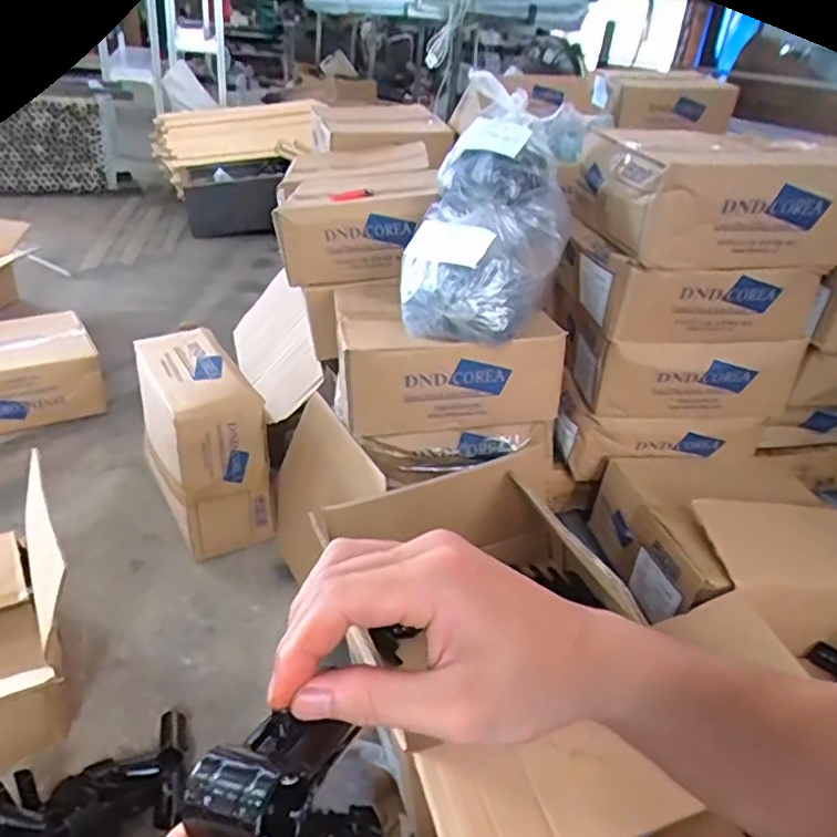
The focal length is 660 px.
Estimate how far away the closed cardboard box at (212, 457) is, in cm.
117.1
